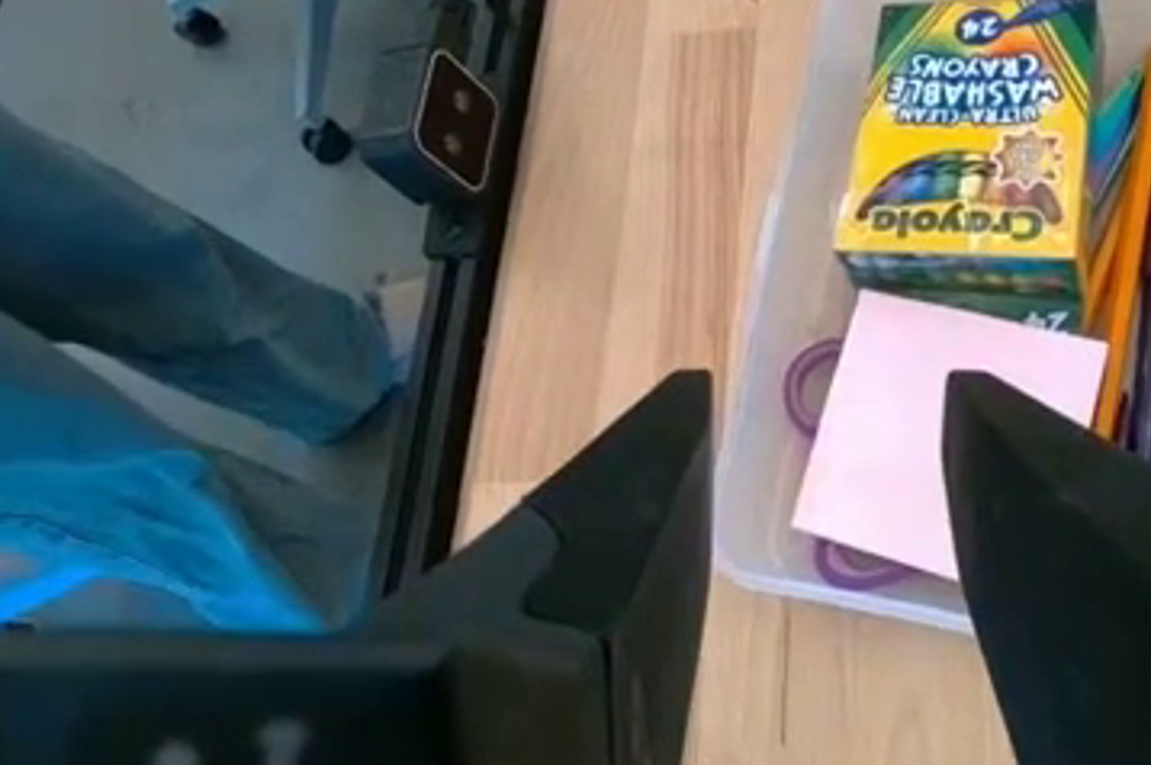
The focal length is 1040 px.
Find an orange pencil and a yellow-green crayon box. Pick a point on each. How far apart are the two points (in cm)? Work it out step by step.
Orange pencil: at (1142, 162), depth ≈ 32.2 cm
Yellow-green crayon box: at (972, 136), depth ≈ 31.9 cm
Gap in the image plane ≈ 5.5 cm
Depth gap = 32.2 − 31.9 = 0.3 cm
Total distance = √(gap in the image plane² + depth gap²) = √(5.5² + 0.3²) = 5.5 cm
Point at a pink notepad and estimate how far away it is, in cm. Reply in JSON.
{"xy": [888, 425], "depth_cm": 31.2}
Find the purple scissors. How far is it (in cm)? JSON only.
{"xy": [827, 393], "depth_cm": 32.1}
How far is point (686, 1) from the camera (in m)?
0.419
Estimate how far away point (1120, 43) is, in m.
0.356
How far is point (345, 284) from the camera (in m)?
1.323
